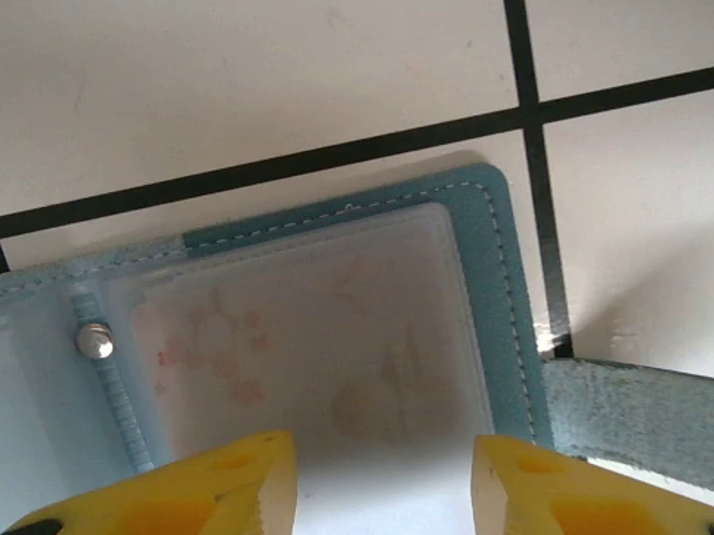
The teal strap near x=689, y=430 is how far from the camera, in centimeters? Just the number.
10.0
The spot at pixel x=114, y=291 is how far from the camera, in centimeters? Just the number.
10.6
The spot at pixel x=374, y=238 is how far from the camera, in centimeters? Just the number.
10.6
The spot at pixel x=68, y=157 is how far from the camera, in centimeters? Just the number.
10.2
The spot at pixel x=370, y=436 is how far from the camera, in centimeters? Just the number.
10.8
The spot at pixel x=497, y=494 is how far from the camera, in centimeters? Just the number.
7.7
